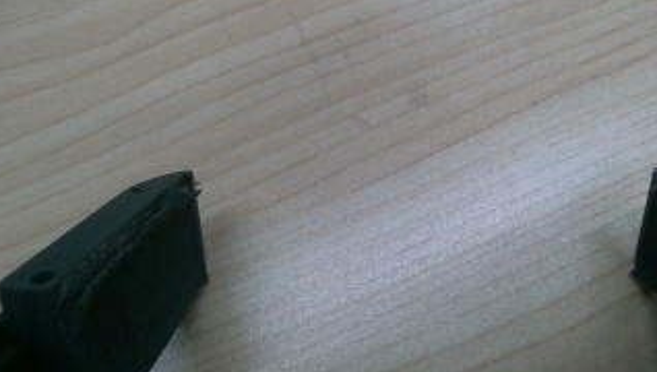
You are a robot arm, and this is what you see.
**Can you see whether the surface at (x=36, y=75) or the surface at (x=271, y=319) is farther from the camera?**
the surface at (x=36, y=75)

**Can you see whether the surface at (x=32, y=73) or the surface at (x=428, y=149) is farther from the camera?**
the surface at (x=32, y=73)

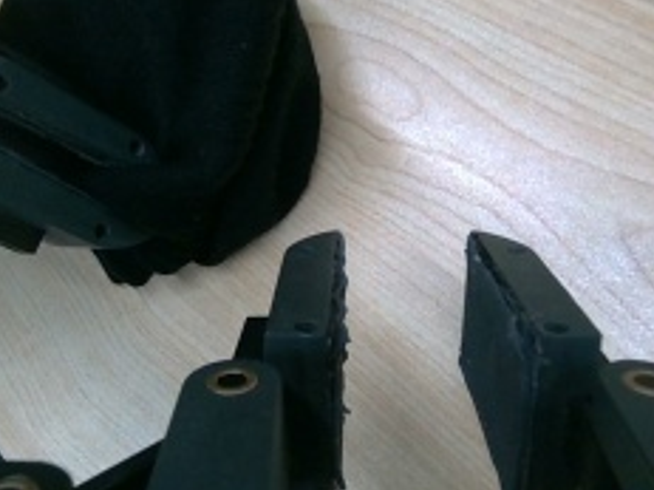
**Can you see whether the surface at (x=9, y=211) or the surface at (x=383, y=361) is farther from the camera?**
the surface at (x=383, y=361)

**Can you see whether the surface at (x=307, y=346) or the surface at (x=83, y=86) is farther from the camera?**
the surface at (x=83, y=86)

